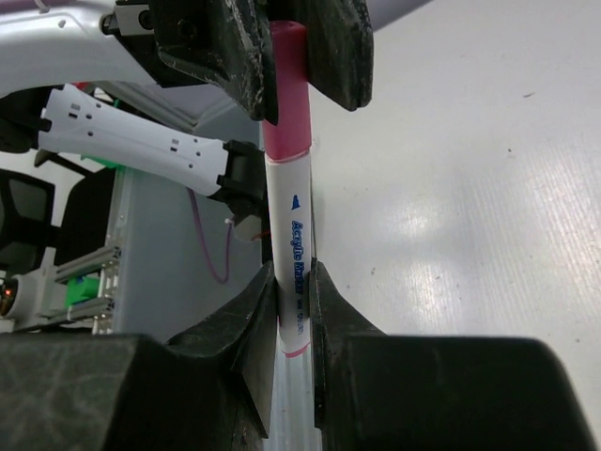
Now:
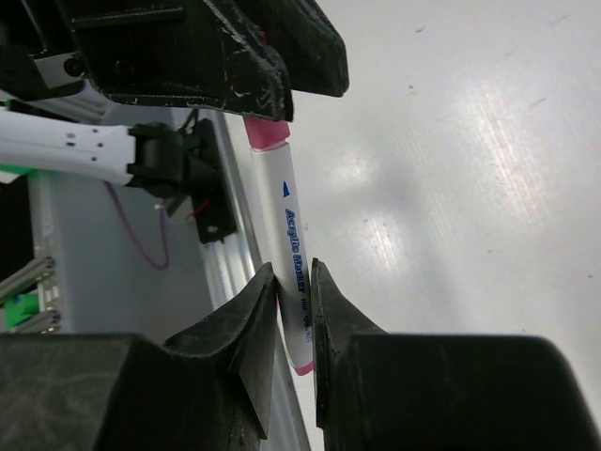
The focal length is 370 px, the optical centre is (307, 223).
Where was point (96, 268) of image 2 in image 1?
[157, 267]
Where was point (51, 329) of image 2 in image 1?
[103, 315]
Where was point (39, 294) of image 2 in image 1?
[101, 280]
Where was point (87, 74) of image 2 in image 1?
moved
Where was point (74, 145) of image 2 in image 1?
[176, 150]
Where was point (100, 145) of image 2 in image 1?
[197, 154]
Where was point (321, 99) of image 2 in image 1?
[411, 147]
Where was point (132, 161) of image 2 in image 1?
[223, 173]
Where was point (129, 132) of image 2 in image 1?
[223, 147]
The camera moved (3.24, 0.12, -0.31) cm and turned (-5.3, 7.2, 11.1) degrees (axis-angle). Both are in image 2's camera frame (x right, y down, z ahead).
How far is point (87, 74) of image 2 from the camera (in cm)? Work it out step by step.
In image 1: it moved, so can't triangulate
Depth by eye: about 12.7 cm
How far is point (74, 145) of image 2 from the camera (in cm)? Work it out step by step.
In image 1: (176, 150)
Lens distortion: small
Without the rotation = (176, 150) rotated by (5.3, -7.2, -11.1) degrees = (101, 142)
Disparity in x = 101 - 74 = 27 px
Pixels from centre = 101 - 307 = -206 px
Depth = (focal length * move right - pixels from centre * move ahead) / disparity = (370 * 3.24 - (-206) * (-0.31)) / 27 = (1198.8 - 63.86) / 27 = 1134.94 / 27 = 42.0 cm
